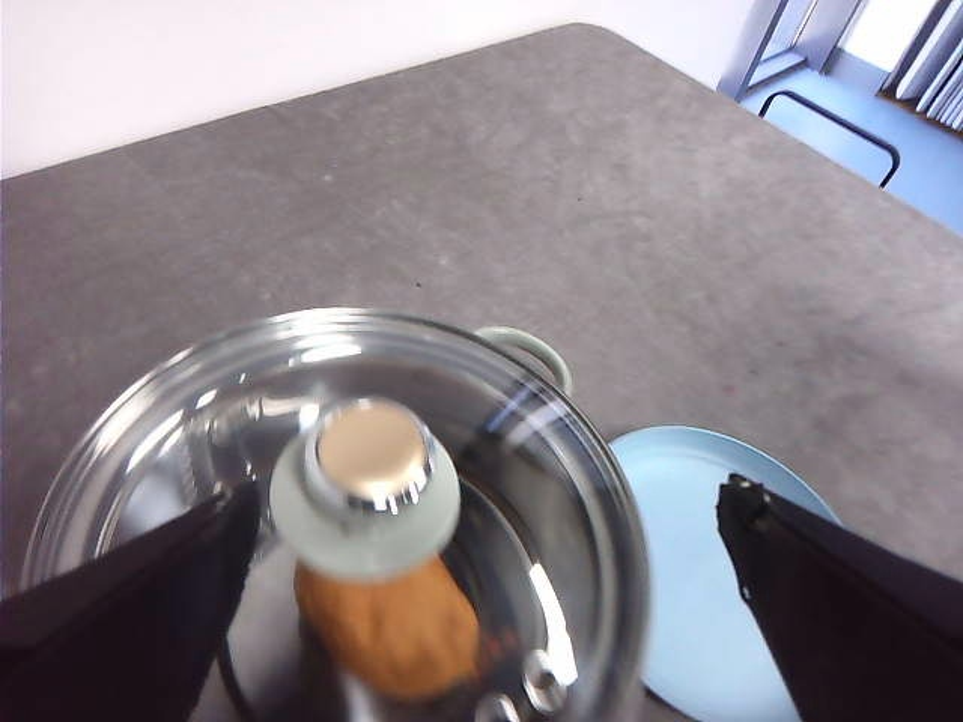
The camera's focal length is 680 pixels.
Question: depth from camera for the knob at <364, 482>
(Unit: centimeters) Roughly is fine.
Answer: 24 centimetres

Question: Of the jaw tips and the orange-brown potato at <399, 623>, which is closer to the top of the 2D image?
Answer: the jaw tips

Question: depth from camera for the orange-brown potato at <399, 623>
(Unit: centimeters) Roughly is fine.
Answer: 30 centimetres

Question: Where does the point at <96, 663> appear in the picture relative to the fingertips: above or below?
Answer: below

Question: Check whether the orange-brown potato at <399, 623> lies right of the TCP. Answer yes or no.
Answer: no

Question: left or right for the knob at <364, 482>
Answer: left

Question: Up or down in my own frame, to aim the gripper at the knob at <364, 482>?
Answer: down

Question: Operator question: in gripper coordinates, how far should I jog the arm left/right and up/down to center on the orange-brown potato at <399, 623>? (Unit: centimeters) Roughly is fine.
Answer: 4 centimetres left, then 14 centimetres down

